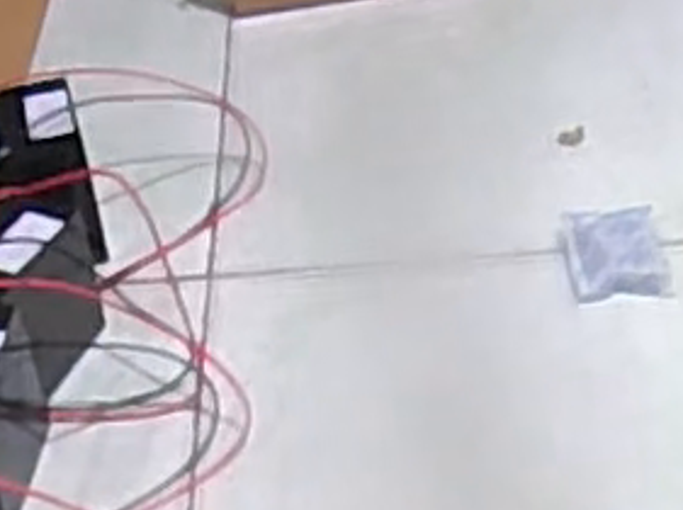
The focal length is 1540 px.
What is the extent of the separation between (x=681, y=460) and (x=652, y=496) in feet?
0.103

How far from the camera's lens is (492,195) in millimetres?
1077

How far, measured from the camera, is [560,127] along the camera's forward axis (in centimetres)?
111.3

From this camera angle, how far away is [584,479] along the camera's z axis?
869 mm

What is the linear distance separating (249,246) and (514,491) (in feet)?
0.930

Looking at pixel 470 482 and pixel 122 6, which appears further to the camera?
pixel 122 6

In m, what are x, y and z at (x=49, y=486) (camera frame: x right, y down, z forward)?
(-0.166, 0.133, 0.889)

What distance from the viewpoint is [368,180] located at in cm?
110.6

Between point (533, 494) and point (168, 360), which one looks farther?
point (168, 360)

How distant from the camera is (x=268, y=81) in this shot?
119.2 centimetres

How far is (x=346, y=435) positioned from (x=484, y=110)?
1.093 feet

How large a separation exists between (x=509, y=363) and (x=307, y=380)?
0.124m

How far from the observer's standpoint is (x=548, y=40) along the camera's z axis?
1199mm

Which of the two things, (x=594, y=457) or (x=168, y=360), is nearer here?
(x=594, y=457)

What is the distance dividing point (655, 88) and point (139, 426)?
1.546ft

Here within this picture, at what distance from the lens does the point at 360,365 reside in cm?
95.5

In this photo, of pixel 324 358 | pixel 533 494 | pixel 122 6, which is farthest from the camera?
pixel 122 6

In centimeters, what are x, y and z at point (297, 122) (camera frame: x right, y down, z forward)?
(-3.3, -9.9, 115.6)

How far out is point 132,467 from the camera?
904mm

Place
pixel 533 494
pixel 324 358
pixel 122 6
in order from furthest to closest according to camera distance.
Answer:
pixel 122 6 > pixel 324 358 > pixel 533 494

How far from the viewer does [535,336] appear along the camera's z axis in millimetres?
954

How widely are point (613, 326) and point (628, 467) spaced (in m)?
0.109

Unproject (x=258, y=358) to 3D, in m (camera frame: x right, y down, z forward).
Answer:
(-0.051, 0.065, 0.967)
